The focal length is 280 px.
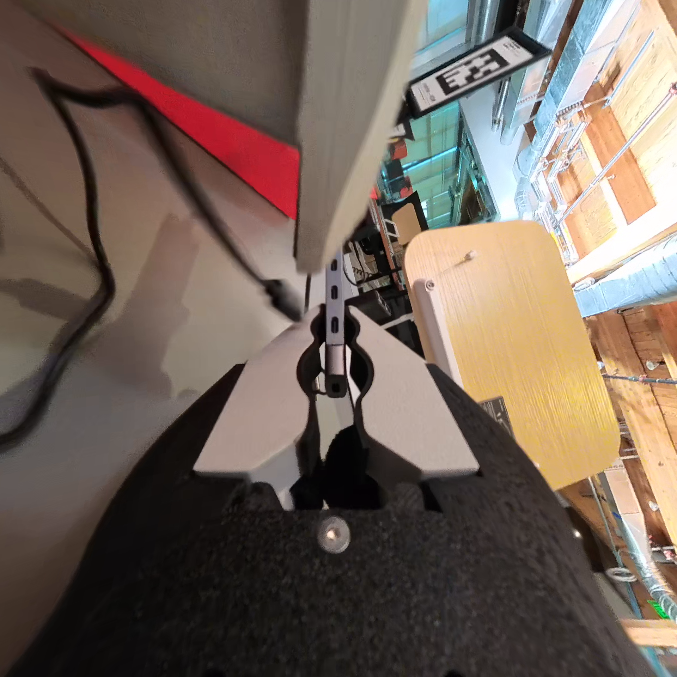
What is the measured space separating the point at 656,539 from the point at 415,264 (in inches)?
265.88

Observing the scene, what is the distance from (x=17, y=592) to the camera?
75mm

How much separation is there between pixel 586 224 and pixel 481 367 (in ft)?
18.571

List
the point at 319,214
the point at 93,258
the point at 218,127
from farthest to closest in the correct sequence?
the point at 218,127
the point at 93,258
the point at 319,214

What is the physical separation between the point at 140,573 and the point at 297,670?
1.10 inches

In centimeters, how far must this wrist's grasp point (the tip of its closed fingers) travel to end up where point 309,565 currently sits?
11.8

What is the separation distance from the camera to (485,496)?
0.058m

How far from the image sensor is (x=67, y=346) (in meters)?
0.100

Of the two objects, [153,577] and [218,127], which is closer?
[153,577]

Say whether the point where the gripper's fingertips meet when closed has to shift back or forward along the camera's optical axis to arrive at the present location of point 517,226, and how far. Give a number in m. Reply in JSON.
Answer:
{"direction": "forward", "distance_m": 0.239}

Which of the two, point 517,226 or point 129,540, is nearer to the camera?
point 129,540

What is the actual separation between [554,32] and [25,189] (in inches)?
201.89

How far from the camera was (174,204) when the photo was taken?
168 mm

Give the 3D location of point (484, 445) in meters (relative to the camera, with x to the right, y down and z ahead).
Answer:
(0.035, 0.026, 0.069)

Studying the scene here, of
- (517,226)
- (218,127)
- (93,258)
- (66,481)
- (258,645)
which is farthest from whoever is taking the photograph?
(517,226)

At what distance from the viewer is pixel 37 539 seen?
0.266 ft

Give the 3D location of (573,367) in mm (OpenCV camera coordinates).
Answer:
(307, 38, 370)

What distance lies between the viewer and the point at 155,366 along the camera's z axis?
0.424 feet

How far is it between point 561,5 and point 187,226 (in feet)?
15.826

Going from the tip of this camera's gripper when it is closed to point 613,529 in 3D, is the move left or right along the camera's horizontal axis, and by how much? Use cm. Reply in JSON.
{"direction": "right", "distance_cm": 477.1}

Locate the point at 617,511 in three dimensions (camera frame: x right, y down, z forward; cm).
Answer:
(412.1, 255.4, 419.4)

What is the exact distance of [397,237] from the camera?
8.954 ft

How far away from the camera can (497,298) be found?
14.42 inches

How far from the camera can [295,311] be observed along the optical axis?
277 mm

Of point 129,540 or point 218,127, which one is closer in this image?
point 129,540

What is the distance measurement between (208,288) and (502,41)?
109.0 centimetres

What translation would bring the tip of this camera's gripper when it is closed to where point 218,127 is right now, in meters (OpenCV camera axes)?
(-0.081, -0.128, 0.041)
